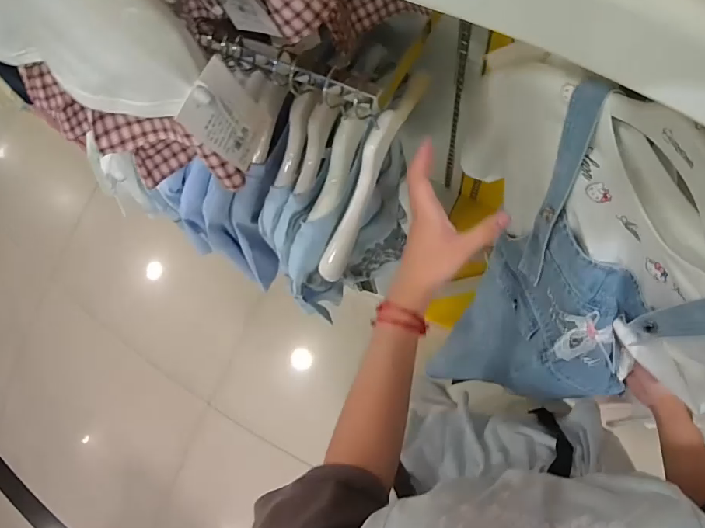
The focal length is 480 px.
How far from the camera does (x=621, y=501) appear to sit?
0.251m

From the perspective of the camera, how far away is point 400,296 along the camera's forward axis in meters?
0.414

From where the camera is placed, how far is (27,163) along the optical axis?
1880mm

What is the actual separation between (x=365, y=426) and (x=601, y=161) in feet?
0.988

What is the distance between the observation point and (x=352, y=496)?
340mm

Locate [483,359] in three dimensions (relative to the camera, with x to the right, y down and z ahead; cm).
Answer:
(19.2, 14.7, 69.2)

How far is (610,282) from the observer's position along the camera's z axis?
407 mm

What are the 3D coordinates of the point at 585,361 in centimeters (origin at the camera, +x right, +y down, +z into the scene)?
(25.0, 11.3, 47.5)

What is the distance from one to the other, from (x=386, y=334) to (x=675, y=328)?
257 millimetres

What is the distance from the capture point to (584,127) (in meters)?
0.336

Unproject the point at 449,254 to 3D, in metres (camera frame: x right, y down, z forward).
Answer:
(0.083, -0.008, 0.408)

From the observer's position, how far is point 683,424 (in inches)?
15.32

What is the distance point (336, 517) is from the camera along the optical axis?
0.313 meters

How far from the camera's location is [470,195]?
1.255 m
